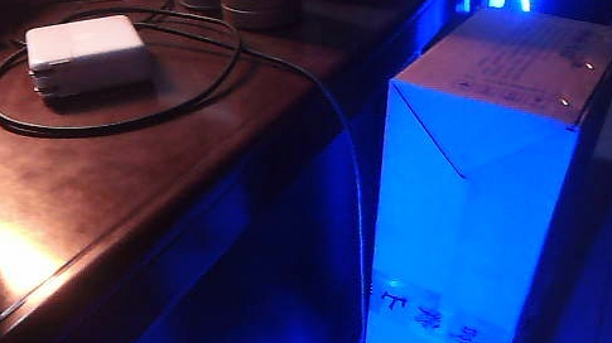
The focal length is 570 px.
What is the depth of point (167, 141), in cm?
35.7
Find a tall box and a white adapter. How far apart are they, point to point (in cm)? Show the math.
Tall box: at (491, 238), depth ≈ 37.0 cm
White adapter: at (88, 54), depth ≈ 39.9 cm
Difference in the image plane ≈ 29.8 cm
Depth difference = 39.9 − 37.0 = 2.9 cm
Straight-line distance = √(difference in the image plane² + depth difference²) = √(29.8² + 2.9²) = 29.9 cm
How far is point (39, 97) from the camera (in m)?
0.408
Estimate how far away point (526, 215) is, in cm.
34.8
